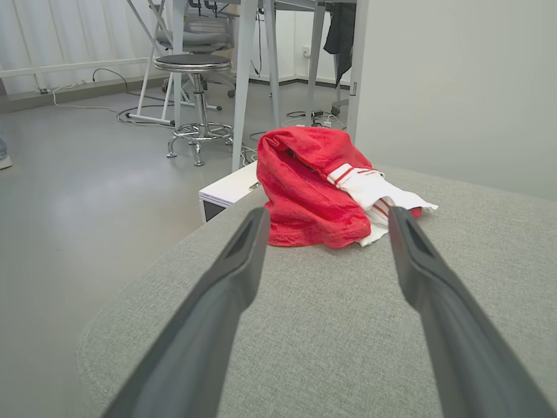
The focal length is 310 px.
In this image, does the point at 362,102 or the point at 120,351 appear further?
the point at 362,102

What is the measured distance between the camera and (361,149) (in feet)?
2.743

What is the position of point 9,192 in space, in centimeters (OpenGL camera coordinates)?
(-111.3, 7.1, -135.1)

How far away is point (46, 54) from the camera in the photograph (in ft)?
7.865

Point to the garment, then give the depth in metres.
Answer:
(308,184), 0.341 metres

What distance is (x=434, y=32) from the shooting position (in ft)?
1.970

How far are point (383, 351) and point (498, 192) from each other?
0.353 m

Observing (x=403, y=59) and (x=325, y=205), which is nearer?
(x=325, y=205)

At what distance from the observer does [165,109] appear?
6.632 ft

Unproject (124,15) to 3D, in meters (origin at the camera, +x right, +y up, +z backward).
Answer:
(-1.340, 1.691, -2.690)

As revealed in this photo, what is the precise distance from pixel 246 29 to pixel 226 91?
185.7cm

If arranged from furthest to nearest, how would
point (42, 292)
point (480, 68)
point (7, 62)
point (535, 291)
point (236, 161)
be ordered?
point (7, 62), point (236, 161), point (42, 292), point (480, 68), point (535, 291)

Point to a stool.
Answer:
(193, 63)

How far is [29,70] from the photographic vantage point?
2.326 m

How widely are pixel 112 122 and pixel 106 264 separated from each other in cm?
156.9

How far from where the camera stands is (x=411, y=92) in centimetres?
68.7

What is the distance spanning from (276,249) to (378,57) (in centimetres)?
59.4

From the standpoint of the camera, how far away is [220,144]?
173.1cm

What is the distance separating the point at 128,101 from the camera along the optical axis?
2699 millimetres
